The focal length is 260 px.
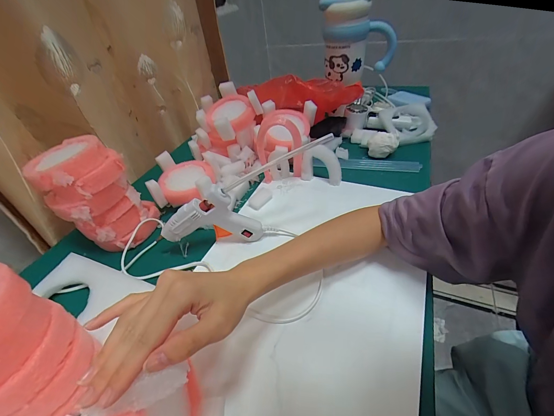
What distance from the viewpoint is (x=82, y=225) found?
392 mm

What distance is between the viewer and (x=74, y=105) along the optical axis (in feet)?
1.626

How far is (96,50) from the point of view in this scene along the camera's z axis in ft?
1.643

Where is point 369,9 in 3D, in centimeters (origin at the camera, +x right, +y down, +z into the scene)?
(19.5, -41.4, 55.3)

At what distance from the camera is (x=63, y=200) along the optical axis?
1.215 ft

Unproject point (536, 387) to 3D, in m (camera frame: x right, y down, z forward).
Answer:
(0.316, 0.218, 0.321)

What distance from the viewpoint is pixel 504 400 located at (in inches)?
12.89

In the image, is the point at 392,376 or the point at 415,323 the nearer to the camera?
the point at 392,376

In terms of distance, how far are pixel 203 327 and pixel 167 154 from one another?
16.22 inches

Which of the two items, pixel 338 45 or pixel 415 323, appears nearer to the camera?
pixel 415 323

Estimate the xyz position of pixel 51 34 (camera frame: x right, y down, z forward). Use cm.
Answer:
(-36.8, -28.2, 43.2)

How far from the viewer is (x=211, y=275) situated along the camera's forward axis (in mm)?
225

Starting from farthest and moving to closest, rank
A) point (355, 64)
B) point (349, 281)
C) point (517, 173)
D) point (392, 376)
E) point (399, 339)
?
point (355, 64), point (349, 281), point (399, 339), point (392, 376), point (517, 173)

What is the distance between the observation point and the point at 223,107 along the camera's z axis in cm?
55.3

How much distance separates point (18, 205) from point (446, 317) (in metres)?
1.287

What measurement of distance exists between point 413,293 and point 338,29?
531 mm

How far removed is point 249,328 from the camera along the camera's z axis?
1.013ft

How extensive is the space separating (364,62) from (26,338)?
2.476 ft

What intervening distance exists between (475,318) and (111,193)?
1236 mm

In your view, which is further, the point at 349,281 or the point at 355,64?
the point at 355,64

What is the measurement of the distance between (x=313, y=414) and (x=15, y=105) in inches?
25.46

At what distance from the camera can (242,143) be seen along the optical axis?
1.820ft

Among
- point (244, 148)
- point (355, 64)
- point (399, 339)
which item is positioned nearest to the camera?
point (399, 339)
